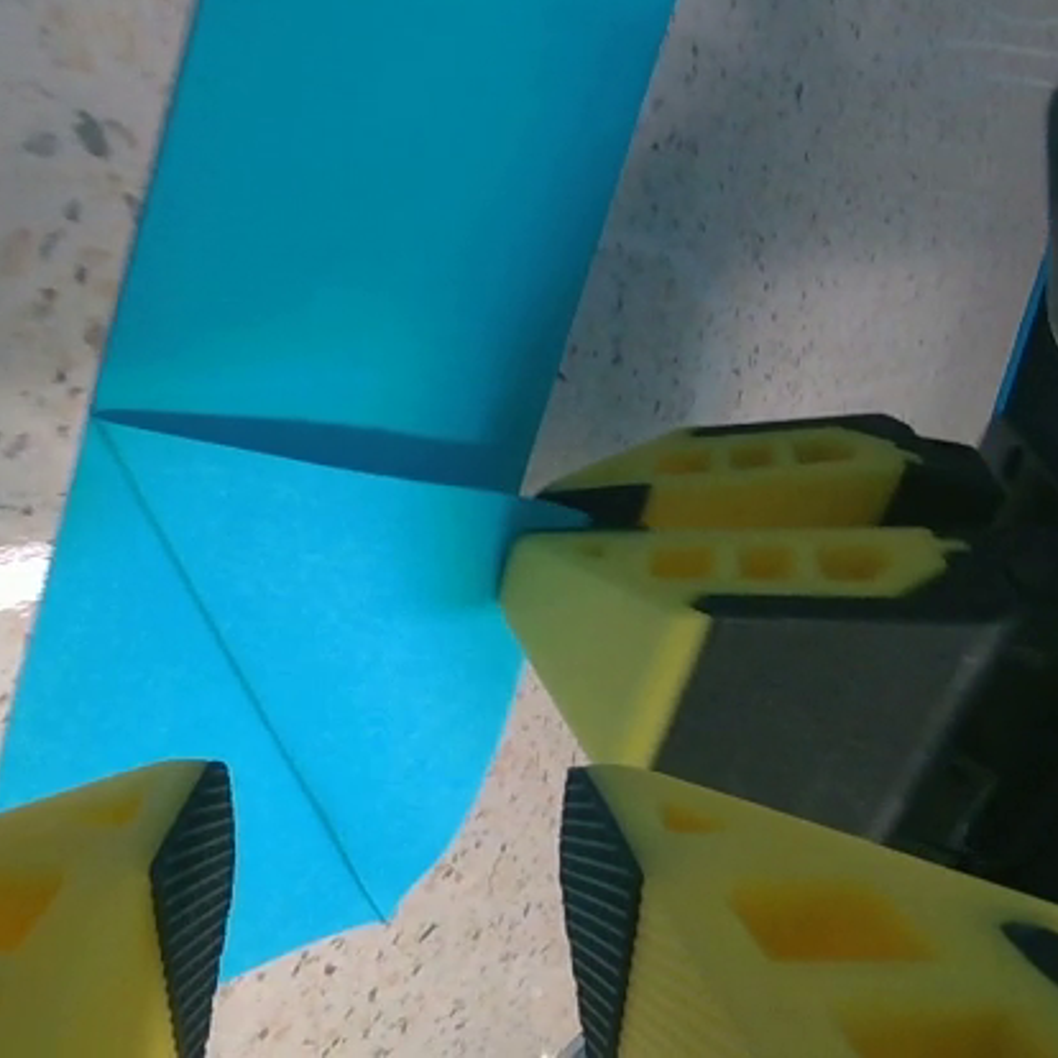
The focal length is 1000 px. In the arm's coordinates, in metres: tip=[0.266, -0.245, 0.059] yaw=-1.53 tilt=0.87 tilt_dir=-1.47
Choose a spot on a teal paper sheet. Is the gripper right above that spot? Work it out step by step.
Teal paper sheet: at (430, 16)
Going straight down, the gripper lands at: (92, 612)
Gap right in the image: about 0.063 m
Gap up in the image: about 0.066 m
Image right, in the arm's axes = (cos(yaw), sin(yaw)) = (cos(-1.53), sin(-1.53)) = (0.041, -0.999)
Image up, in the arm's axes = (-sin(yaw), cos(yaw)) = (0.999, 0.041)
Move = gap right * image right + gap up * image up = 0.063 * (0.041, -0.999) + 0.066 * (0.999, 0.041) = (0.069, -0.060) m
New position = tip + move = (0.266, -0.245) + (0.069, -0.060) = (0.335, -0.305) m
Distance to move = sqrt(0.069^2 + (-0.060)^2) = 0.091 m
Lined up (within 0.02 m)? 0.091 >= 0.02, so no
